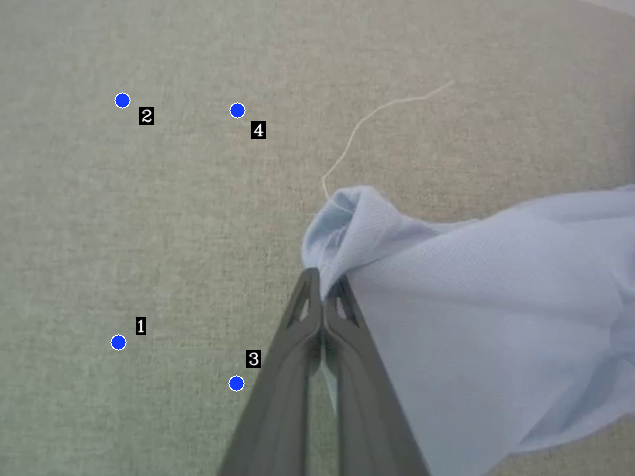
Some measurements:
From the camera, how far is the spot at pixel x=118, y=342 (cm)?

13.1 cm.

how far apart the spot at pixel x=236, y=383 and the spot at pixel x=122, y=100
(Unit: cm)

15.0 cm.

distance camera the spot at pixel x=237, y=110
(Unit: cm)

17.4 cm.

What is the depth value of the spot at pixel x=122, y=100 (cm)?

16.8 cm.

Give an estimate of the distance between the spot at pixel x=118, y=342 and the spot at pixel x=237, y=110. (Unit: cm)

12.2 cm.

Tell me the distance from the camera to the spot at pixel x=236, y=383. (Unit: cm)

13.2 cm.

